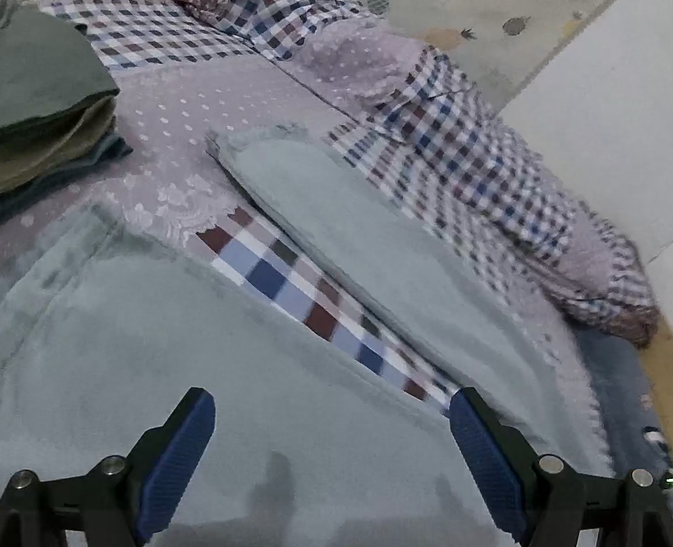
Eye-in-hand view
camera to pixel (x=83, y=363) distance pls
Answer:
135 mm.
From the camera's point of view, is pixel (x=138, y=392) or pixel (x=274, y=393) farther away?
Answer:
Pixel (x=274, y=393).
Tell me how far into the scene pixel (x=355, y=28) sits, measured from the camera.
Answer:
692 mm.
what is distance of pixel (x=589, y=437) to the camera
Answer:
617 mm.
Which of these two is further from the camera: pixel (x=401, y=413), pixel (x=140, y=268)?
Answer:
Pixel (x=401, y=413).
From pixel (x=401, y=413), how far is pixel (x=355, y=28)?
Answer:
825 mm.
